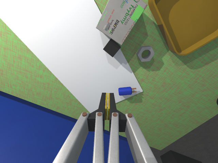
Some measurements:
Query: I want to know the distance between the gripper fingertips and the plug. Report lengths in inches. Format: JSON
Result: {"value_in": 6.8}
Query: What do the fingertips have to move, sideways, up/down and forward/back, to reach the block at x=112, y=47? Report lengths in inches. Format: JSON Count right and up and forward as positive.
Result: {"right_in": 0.4, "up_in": 2.1, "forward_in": 5.2}
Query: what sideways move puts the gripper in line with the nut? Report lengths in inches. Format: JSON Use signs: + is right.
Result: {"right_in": 4.4}
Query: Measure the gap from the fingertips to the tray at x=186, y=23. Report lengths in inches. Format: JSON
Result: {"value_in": 10.6}
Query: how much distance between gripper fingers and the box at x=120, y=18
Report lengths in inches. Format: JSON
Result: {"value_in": 6.6}
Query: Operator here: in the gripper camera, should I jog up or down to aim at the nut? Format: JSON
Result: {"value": "up"}
